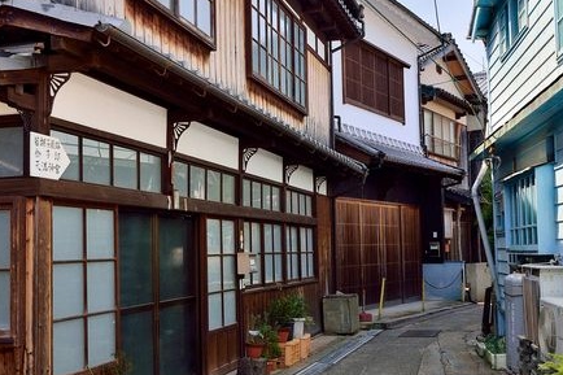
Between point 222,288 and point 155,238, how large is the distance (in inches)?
89.2

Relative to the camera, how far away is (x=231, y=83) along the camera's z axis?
1136cm

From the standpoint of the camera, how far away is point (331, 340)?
1588 cm

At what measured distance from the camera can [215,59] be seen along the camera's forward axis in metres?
10.7

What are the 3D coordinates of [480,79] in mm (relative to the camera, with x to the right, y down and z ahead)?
(9924, -5361, 38049)

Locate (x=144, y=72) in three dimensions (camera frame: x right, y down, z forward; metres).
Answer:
(-1.32, -1.12, 7.52)

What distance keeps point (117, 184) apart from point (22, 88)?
71.9 inches

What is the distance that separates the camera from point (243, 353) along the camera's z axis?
1189 centimetres

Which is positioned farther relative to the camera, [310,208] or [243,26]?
[310,208]

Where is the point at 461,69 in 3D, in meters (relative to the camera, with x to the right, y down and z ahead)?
(7.33, -4.81, 31.16)

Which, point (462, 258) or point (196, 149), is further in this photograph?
point (462, 258)

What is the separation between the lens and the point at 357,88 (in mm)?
22078

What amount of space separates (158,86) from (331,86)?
10.3 m

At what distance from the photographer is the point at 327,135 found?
17.5 m

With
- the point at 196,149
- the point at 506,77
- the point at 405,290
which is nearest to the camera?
the point at 196,149

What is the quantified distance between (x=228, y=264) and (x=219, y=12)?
3677mm

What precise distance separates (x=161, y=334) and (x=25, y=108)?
149 inches

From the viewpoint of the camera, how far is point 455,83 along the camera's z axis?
105 feet

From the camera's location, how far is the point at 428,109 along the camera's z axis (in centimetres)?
2842

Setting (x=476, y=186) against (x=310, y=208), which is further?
(x=310, y=208)

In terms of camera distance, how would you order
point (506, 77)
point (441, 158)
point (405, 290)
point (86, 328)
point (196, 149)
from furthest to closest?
point (441, 158) → point (405, 290) → point (506, 77) → point (196, 149) → point (86, 328)

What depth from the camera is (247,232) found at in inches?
494

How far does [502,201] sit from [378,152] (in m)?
5.48
